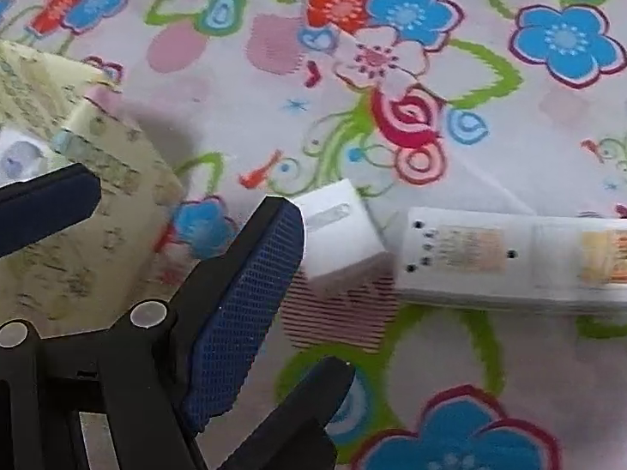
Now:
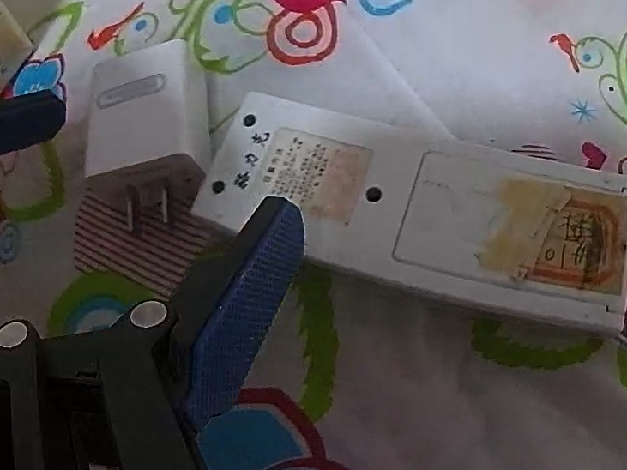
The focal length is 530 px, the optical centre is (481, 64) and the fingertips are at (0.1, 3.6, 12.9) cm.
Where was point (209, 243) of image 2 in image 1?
[403, 306]
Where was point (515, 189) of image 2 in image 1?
[590, 238]
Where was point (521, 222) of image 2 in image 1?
[597, 254]
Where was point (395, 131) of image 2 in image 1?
[507, 217]
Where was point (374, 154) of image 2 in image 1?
[504, 232]
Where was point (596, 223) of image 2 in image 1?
out of view
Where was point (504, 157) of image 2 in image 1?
[577, 221]
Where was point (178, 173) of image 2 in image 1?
[381, 264]
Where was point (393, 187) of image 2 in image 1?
[521, 248]
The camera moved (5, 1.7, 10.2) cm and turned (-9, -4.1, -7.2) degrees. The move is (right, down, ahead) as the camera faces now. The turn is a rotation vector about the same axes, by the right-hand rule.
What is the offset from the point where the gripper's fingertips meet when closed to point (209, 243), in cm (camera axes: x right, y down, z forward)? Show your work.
In image 1: (403, 306)
Lens distortion: too large to triangulate
Depth by eye: about 14.0 cm
Right of the camera: about -8.3 cm
Down from the camera: about 5.5 cm
From the fingertips = (right, down, depth) - fingertips = (-8.3, 5.5, 14.0) - (0.1, 3.6, 12.9) = (-8.4, 1.9, 1.1) cm
Between the fingers? no
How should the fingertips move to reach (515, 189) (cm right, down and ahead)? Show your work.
In image 1: (590, 238)
Lens distortion: small
Corrected for the turn = (590, 238) rotated by (9, 4.1, 7.2) degrees = (608, 166)
Shift in x = 608 - 515 = 93 px
Pixels from centre = 608 - 481 = 127 px
Depth = (focal length * move right - pixels from centre * move ahead) / shift = (530 * 5 - 127 * 10.2) / 93 = (2650 - 1295.4) / 93 = 1354.6 / 93 = 14.6 cm
Right of the camera = (x - centre x) * depth / focal length = (515 - 481) * 14.6 / 530 = 0.9 cm
Down from the camera = (y - centre y) * depth / focal length = (189 - 64) * 14.6 / 530 = 3.4 cm
From the fingertips = (right, down, depth) - fingertips = (0.9, 3.4, 14.6) - (0.1, 3.6, 12.9) = (0.8, -0.2, 1.7) cm
Between the fingers? no
